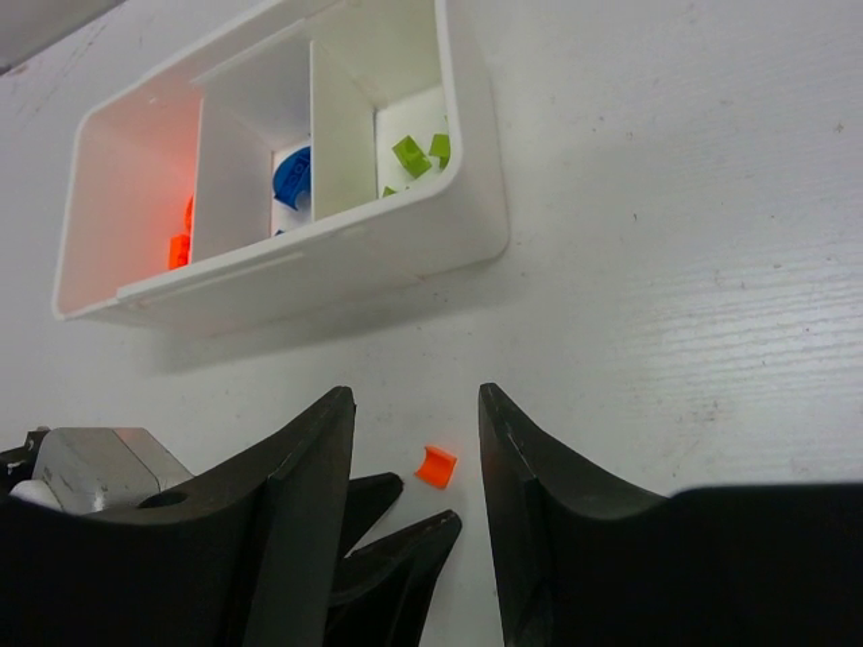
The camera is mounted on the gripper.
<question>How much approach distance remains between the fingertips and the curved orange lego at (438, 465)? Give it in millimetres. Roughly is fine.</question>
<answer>Approx. 38 mm.</answer>
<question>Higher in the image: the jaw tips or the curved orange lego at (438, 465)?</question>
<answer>The jaw tips.</answer>
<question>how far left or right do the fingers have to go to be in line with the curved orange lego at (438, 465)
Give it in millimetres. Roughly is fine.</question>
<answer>Right: 8 mm.</answer>
